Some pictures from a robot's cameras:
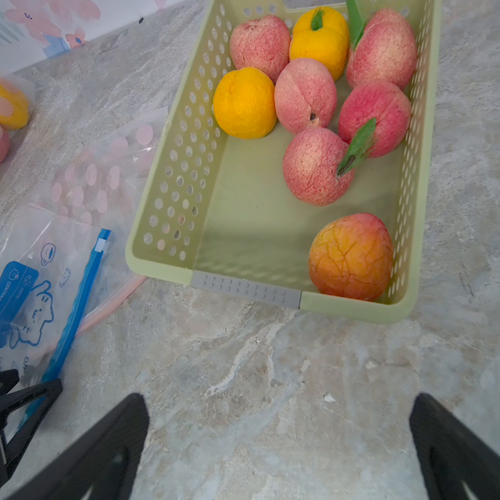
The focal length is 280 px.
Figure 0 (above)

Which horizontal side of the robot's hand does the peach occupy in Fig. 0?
Right.
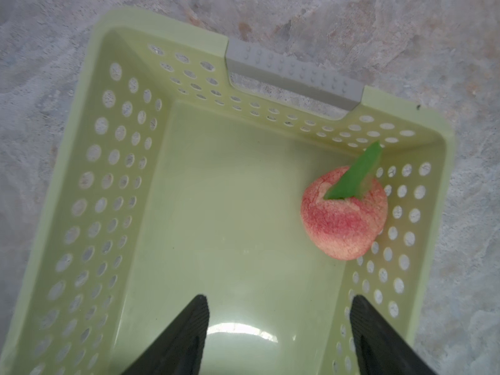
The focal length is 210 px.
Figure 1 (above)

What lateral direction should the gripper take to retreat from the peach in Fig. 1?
Left.
